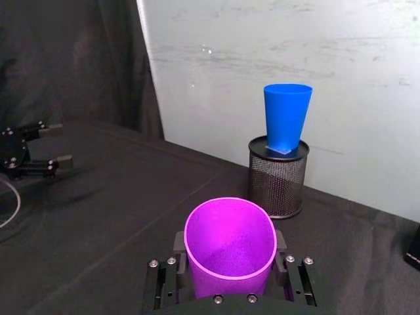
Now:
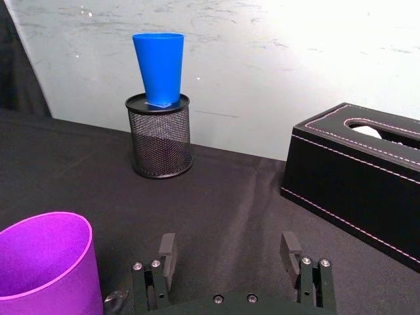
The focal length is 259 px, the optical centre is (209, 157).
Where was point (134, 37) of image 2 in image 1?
[265, 88]
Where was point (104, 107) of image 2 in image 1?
[209, 131]
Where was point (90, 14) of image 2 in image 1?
[209, 51]
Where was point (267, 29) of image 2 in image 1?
[392, 67]
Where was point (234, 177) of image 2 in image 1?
[347, 229]
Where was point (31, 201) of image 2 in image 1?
[163, 221]
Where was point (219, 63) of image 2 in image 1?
[330, 99]
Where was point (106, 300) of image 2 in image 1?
out of view
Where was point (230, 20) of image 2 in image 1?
[349, 58]
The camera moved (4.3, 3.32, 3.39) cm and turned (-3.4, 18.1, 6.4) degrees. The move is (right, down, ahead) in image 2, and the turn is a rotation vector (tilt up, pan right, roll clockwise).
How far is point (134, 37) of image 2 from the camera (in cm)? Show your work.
Same point in image 1: (265, 88)
Lens distortion: small
Without the rotation = (265, 88) rotated by (3.4, -18.1, -6.4) degrees = (174, 71)
Parallax in x = 174 - 134 = 40 px
Pixels from centre = 174 - 209 = -35 px
Depth = (focal length * move right - pixels from centre * move ahead) / parallax = (259 * 4.3 - (-35) * 3.39) / 40 = (1113.7 - (-118.65)) / 40 = 1232.35 / 40 = 30.8 cm
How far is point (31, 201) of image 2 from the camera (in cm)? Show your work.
Same point in image 1: (163, 221)
Lens distortion: small
Without the rotation = (163, 221) rotated by (3.4, -18.1, -6.4) degrees = (80, 221)
Parallax in x = 80 - 31 = 49 px
Pixels from centre = 80 - 209 = -129 px
Depth = (focal length * move right - pixels from centre * move ahead) / parallax = (259 * 4.3 - (-129) * 3.39) / 49 = (1113.7 - (-437.31)) / 49 = 1551.01 / 49 = 31.7 cm
